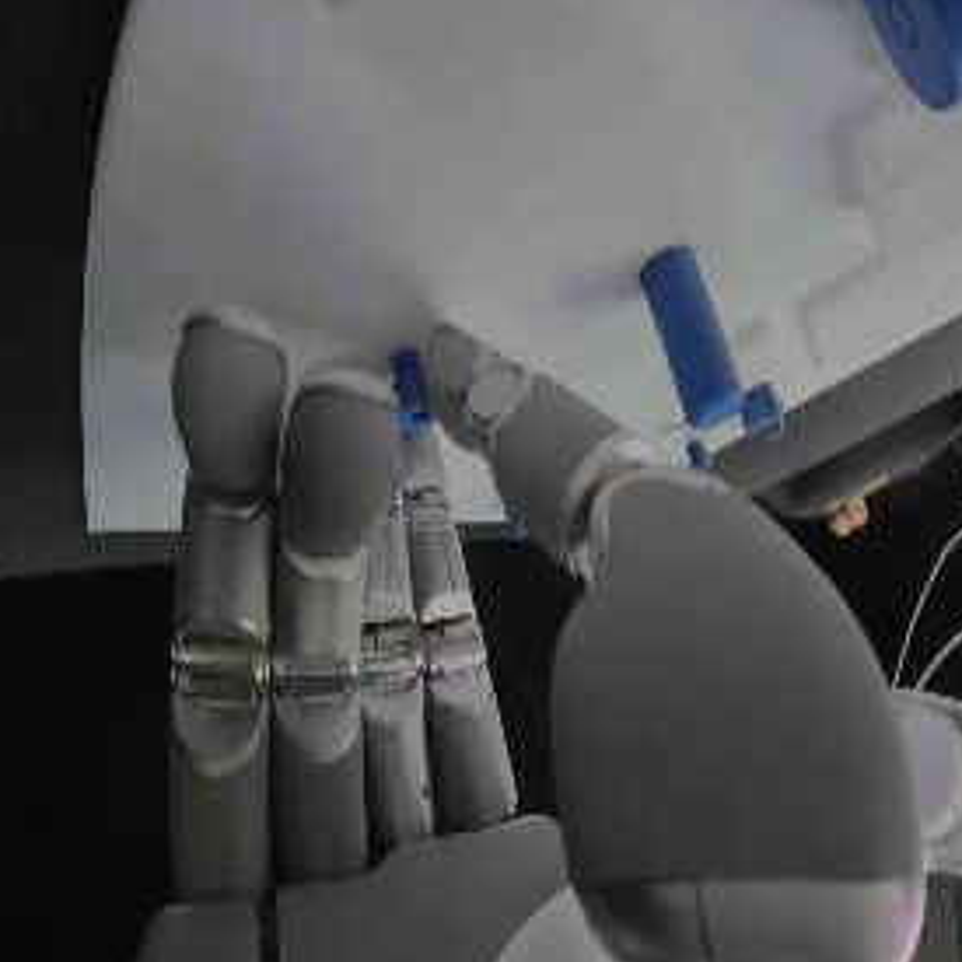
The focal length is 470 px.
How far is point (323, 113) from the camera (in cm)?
6.8
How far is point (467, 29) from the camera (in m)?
0.063
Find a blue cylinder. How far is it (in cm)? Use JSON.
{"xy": [676, 292], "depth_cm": 11.7}
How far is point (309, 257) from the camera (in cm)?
9.6
